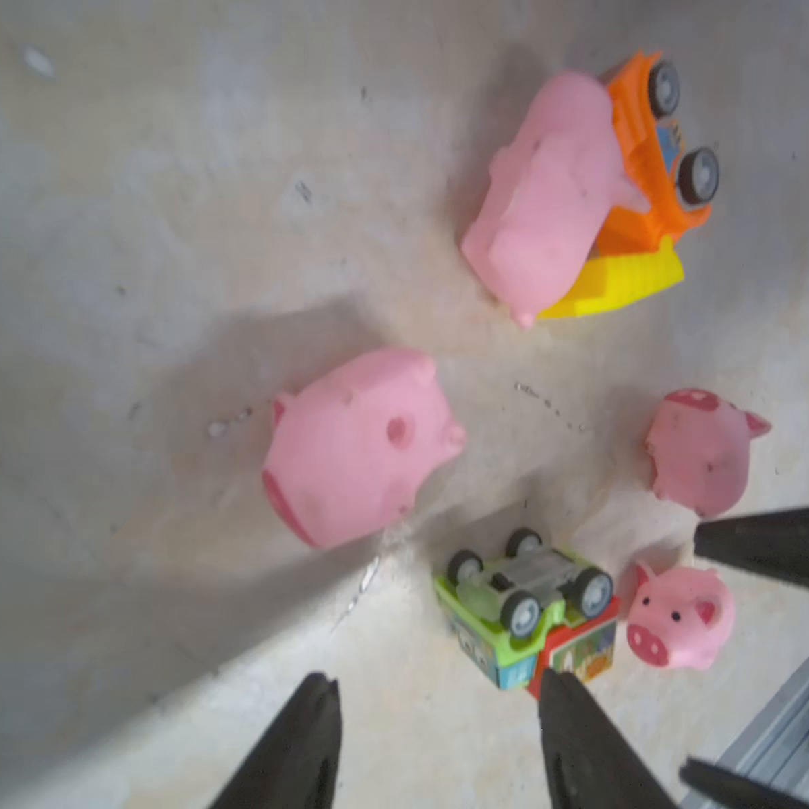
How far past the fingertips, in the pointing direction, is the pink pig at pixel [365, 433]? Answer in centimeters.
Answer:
around 1.3 centimeters
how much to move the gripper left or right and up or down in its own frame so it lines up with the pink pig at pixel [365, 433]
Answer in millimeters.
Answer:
left 11 millimeters / up 47 millimeters
